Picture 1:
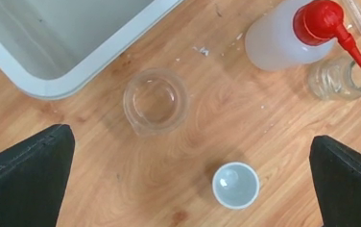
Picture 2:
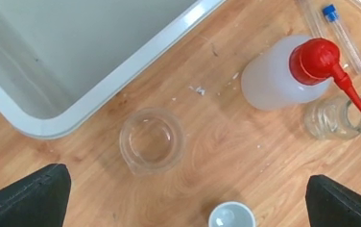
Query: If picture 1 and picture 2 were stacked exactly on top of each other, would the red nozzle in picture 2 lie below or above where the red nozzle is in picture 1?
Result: below
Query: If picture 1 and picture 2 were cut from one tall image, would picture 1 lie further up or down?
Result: down
